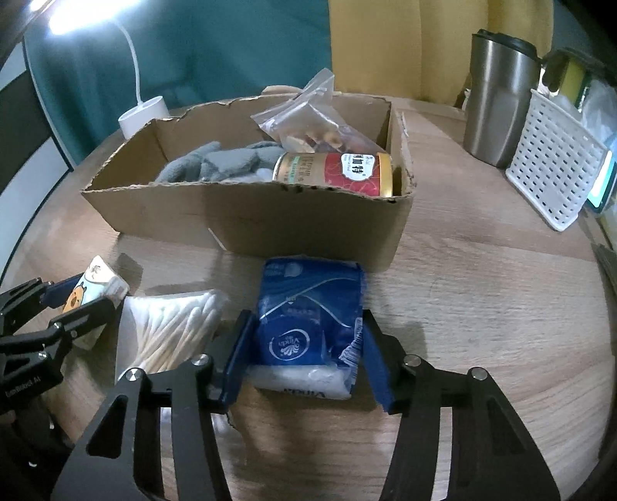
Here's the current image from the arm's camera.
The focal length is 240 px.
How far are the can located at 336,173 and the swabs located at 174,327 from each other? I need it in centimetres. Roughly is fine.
11 centimetres
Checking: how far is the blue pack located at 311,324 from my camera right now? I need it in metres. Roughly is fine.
0.11 metres
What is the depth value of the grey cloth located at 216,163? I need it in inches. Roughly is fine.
6 inches
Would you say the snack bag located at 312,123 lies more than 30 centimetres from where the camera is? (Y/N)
N
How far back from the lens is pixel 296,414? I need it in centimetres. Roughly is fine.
10 centimetres
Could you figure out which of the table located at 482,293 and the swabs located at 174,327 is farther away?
The table
